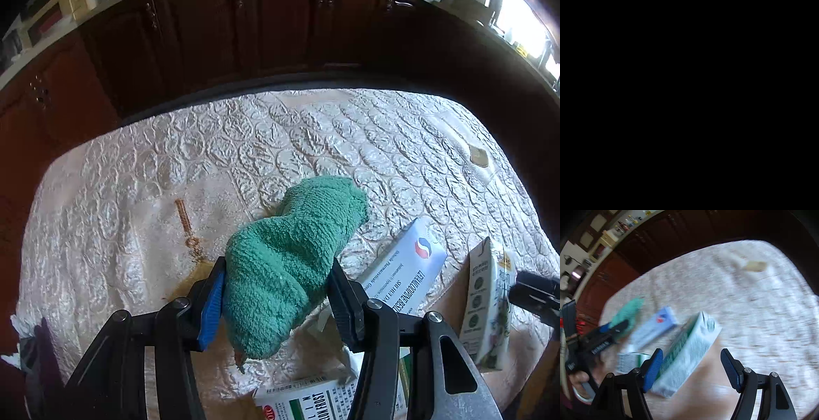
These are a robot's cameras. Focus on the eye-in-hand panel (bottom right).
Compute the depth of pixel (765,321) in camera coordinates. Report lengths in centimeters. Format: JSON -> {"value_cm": 12.4}
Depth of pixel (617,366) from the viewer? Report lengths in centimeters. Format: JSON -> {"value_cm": 18.2}
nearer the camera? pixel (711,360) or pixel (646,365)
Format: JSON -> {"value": "pixel (646,365)"}
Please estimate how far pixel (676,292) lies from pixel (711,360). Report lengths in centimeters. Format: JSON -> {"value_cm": 15.8}
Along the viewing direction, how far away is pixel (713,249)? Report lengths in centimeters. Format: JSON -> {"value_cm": 22.4}
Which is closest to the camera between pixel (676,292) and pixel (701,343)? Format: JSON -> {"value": "pixel (701,343)"}
